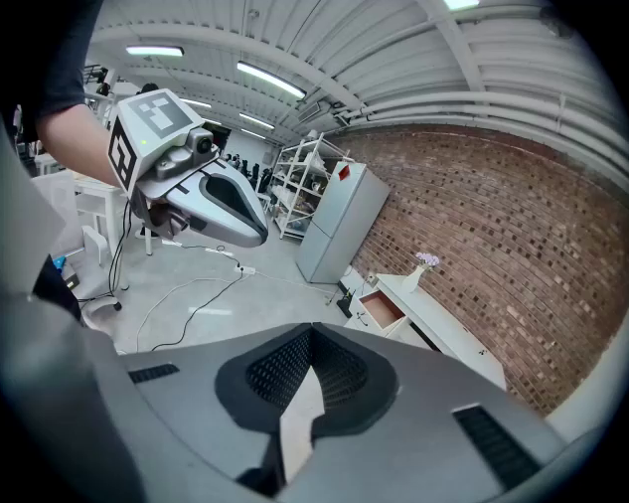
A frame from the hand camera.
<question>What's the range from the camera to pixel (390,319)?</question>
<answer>It's 1014 millimetres away.</answer>
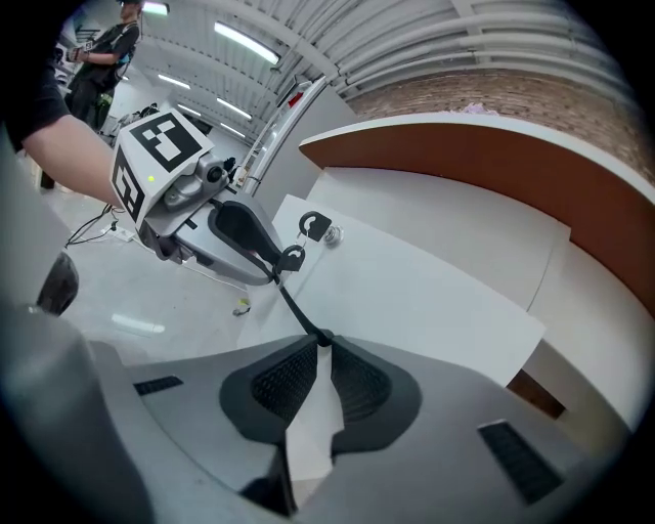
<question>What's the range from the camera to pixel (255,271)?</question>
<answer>It's 143 millimetres away.</answer>
